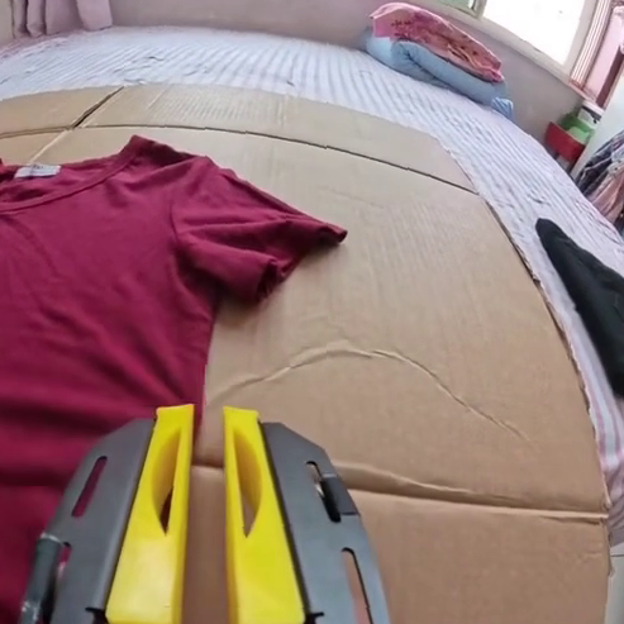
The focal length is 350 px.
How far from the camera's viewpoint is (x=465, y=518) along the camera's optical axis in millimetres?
210

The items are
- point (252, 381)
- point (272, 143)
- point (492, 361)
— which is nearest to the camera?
point (252, 381)

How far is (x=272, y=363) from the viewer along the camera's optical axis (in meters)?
0.246

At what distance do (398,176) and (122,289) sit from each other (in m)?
0.449

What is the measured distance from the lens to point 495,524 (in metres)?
0.213

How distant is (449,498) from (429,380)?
9.2cm

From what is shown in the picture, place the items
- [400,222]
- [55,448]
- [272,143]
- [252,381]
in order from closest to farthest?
[55,448] → [252,381] → [400,222] → [272,143]

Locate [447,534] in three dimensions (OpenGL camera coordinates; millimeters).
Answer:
(98, -135, -198)

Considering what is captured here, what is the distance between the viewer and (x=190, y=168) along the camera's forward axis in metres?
0.394

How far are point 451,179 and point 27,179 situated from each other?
65.0cm

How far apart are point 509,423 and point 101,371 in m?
0.319

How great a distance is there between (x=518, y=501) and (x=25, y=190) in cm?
57.2

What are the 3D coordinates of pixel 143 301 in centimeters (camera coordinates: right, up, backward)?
(-12.3, 1.2, -24.7)

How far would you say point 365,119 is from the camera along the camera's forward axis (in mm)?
729

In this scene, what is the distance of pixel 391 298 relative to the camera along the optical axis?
0.332 meters

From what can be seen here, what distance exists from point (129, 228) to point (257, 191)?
0.472ft

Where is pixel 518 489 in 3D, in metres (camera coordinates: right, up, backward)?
(0.170, -0.121, -0.238)

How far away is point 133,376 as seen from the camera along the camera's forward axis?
204 millimetres

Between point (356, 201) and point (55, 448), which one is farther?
point (356, 201)

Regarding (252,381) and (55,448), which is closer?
(55,448)

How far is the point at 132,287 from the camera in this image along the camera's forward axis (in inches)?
9.99

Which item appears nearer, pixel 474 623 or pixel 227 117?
pixel 474 623

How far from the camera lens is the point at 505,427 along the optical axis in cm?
27.2
